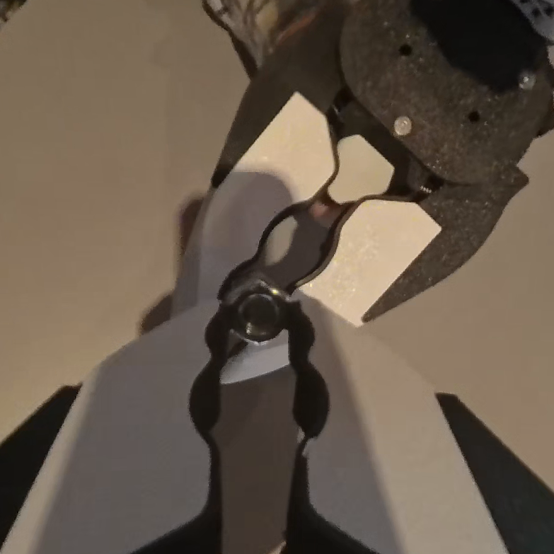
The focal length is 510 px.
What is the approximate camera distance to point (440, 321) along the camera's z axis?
1.007ft

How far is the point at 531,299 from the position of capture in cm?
32.2

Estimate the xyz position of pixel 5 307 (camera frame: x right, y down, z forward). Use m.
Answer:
(-0.142, 0.018, 0.260)

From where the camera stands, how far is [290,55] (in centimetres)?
17.4

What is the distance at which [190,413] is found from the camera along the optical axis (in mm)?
87

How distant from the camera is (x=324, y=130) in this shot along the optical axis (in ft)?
0.57

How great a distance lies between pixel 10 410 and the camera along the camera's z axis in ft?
0.82

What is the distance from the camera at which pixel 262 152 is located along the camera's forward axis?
172 mm

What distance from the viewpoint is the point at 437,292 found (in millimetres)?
311

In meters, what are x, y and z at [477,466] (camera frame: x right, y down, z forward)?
(0.031, 0.030, 0.078)

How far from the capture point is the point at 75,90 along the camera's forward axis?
0.961ft
